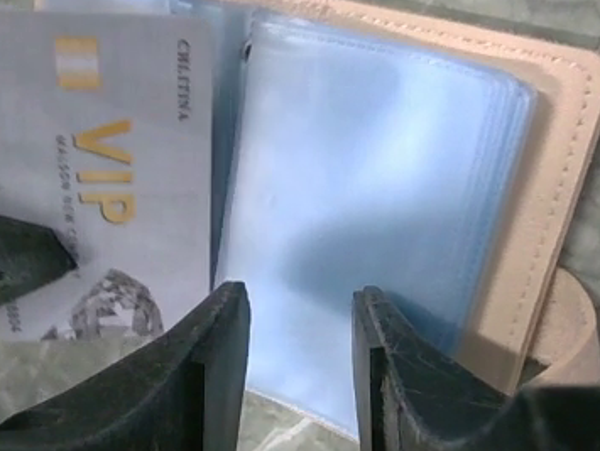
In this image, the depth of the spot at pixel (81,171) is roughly 14.9 cm.
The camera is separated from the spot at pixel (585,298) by 12.9 cm.
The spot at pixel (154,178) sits 15.2 cm from the camera.
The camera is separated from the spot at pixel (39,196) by 15.2 cm.
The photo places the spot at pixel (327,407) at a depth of 16.5 cm.
